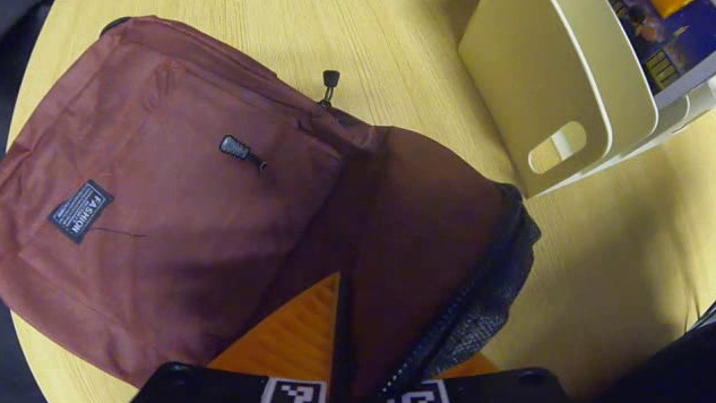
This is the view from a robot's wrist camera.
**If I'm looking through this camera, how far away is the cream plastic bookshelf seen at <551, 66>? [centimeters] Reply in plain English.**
In this image, the depth of the cream plastic bookshelf seen at <551, 66> is roughly 26.3 centimeters.

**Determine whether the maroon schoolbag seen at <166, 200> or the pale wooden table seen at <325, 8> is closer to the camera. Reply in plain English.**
Between the pale wooden table seen at <325, 8> and the maroon schoolbag seen at <166, 200>, the nearer to the camera turns out to be the maroon schoolbag.

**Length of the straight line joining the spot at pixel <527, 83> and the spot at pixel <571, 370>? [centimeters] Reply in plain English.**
The 3D distance between the spot at pixel <527, 83> and the spot at pixel <571, 370> comes to 36.7 centimeters.

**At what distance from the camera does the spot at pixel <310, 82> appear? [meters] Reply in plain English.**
The spot at pixel <310, 82> appears at a camera distance of 0.360 meters.

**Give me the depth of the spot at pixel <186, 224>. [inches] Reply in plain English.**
Relative to the camera, the spot at pixel <186, 224> sits at a depth of 9.4 inches.

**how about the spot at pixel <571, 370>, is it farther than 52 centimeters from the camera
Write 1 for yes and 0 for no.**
0

